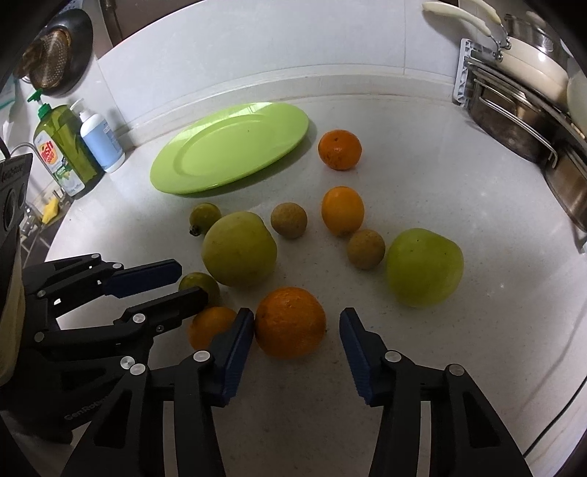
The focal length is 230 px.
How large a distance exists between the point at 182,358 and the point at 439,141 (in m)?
0.37

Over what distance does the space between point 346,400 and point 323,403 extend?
14 millimetres

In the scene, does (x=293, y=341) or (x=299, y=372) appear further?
(x=299, y=372)

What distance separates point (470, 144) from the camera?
235 mm

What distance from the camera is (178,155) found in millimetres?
270

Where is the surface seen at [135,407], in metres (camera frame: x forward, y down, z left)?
(0.044, 0.048, 0.050)

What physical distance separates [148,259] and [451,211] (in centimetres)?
29.3

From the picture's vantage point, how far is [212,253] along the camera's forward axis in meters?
0.13

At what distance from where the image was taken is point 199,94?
0.32 metres

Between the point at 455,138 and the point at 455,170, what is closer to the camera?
the point at 455,170

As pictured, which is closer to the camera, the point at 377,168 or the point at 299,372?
the point at 299,372

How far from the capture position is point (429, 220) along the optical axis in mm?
172

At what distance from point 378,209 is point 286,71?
32.6cm

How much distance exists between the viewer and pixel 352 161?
0.20 m

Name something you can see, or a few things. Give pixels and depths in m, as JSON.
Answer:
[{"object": "bare green plate", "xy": [231, 150], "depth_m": 0.256}, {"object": "big orange", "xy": [290, 321], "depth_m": 0.104}, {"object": "large yellow-green fruit", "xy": [239, 250], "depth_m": 0.127}, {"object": "small orange", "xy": [211, 325], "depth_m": 0.118}, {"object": "green apple", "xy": [424, 266], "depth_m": 0.108}]

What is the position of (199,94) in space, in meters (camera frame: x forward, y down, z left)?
(0.324, -0.300, 0.186)

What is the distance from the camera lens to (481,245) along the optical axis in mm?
151

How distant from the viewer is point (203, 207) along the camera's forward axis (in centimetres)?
17.8
